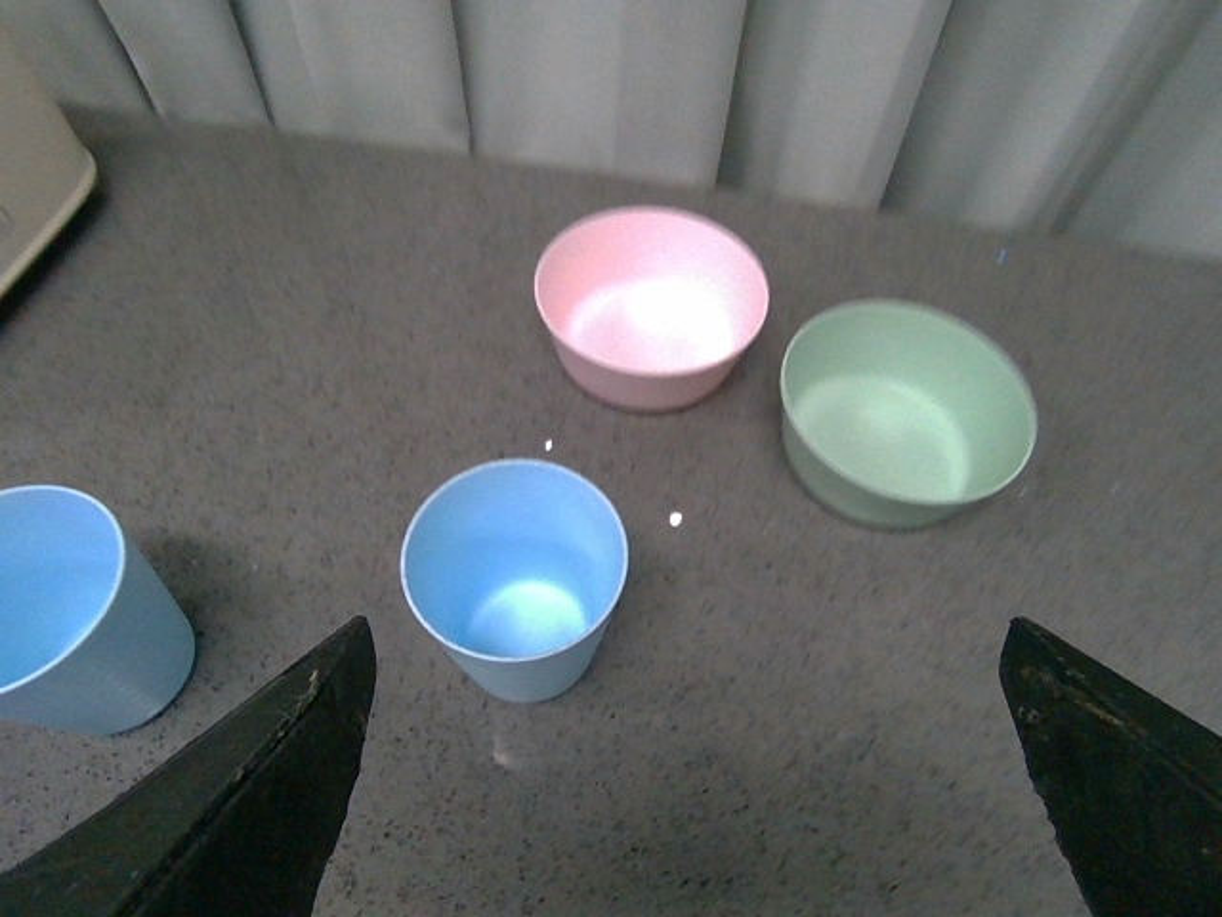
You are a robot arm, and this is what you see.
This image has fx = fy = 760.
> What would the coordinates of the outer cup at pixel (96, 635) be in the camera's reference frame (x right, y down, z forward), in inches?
(-6.3, 2.0, 9.2)
